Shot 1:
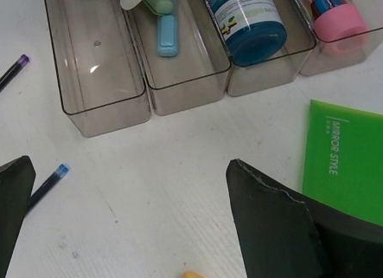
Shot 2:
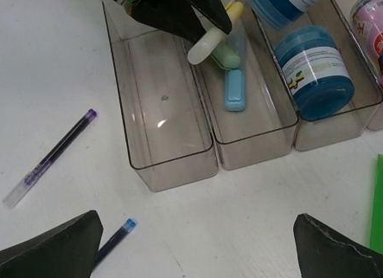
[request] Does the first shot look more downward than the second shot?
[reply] yes
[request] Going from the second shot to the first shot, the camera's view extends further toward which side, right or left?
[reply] right
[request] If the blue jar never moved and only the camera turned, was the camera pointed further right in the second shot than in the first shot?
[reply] no
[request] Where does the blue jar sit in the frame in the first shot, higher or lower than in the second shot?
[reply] higher
